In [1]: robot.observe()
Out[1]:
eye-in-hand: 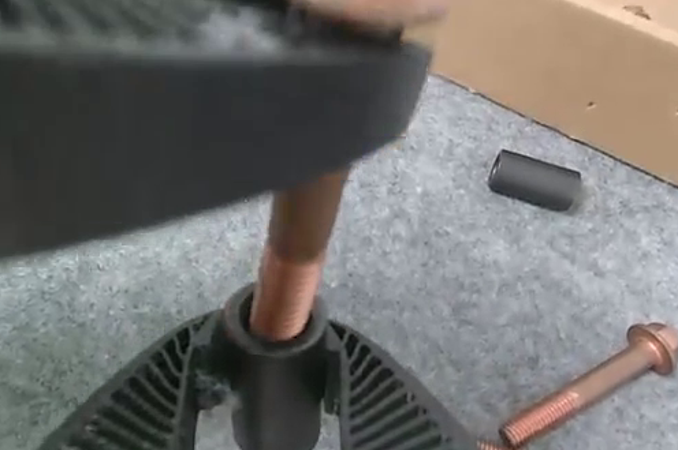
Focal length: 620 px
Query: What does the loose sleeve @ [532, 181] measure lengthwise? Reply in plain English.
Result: Physically, the loose sleeve @ [532, 181] is about 0.037 metres in length.
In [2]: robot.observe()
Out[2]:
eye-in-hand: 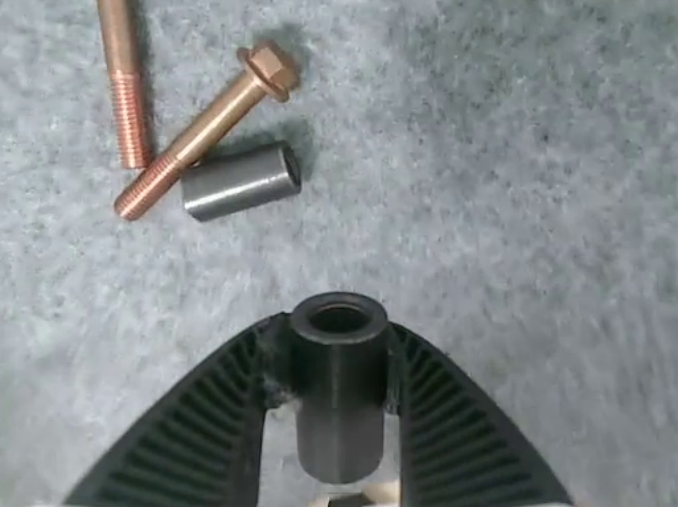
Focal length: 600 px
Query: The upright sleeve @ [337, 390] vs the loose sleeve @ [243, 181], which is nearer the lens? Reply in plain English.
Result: Of the upright sleeve @ [337, 390] and the loose sleeve @ [243, 181], the one in front from the camera's view is the upright sleeve.
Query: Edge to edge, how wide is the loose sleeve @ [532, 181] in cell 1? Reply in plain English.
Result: In reality, the loose sleeve @ [532, 181] in cell 1 is 0.018 metres wide.
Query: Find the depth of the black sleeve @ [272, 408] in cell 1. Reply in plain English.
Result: The scene depth at the black sleeve @ [272, 408] in cell 1 is 0.117 metres.
